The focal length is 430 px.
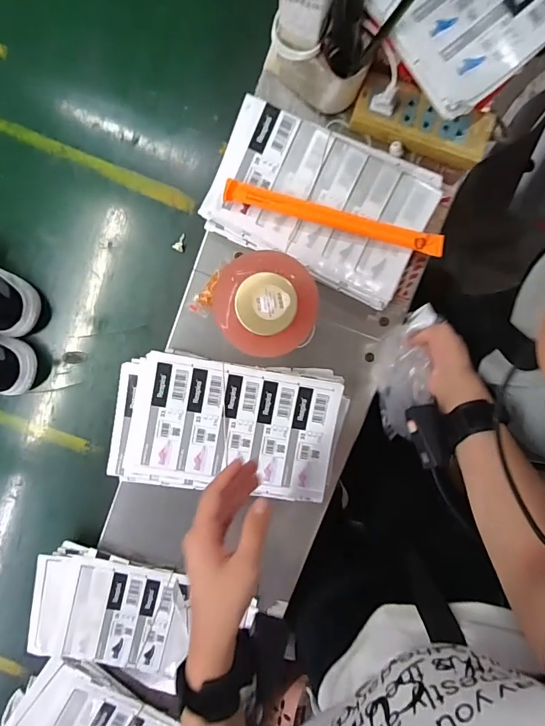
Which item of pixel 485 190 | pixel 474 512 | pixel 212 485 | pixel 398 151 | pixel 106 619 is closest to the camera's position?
pixel 212 485

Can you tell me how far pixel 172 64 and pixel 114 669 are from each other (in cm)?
80.5

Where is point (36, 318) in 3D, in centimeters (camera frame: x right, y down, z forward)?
(-29.5, -5.6, 53.2)

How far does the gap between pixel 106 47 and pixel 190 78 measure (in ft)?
0.389

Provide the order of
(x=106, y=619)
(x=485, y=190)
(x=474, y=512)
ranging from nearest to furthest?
(x=474, y=512) → (x=106, y=619) → (x=485, y=190)

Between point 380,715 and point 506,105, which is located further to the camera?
point 506,105

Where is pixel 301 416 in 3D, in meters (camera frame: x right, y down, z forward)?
(0.036, 0.066, 0.524)

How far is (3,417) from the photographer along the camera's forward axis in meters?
0.579

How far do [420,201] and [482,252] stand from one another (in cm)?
78.2

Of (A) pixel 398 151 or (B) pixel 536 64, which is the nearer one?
(A) pixel 398 151

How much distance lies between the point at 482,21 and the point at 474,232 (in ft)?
2.782

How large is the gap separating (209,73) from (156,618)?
2.340 feet

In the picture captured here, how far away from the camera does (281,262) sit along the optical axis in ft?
1.291

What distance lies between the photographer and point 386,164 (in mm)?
492

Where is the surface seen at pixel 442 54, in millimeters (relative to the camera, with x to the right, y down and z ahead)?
(159, -287, 397)

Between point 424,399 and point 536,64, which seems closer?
point 424,399

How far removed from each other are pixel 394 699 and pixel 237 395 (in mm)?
332

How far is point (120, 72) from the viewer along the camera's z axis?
553mm

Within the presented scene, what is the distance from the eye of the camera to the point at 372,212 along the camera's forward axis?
50.5cm

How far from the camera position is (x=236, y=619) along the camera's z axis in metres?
0.344

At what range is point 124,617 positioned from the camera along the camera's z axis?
0.563 m

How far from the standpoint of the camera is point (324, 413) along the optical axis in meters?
0.523

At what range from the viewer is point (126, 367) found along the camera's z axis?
0.527 m
